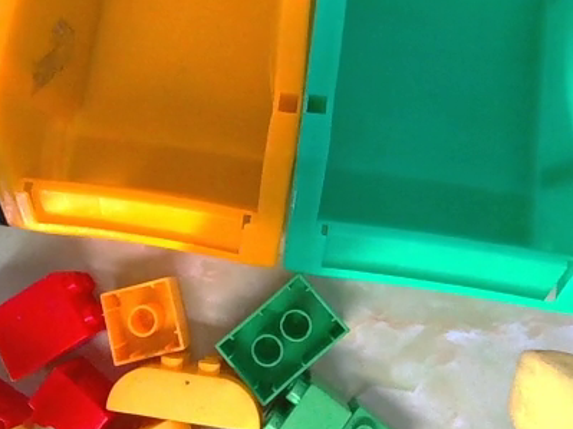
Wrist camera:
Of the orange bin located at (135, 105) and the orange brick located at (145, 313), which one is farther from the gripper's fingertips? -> the orange bin
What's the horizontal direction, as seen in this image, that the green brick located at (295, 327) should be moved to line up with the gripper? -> left
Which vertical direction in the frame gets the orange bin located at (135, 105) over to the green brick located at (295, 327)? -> down
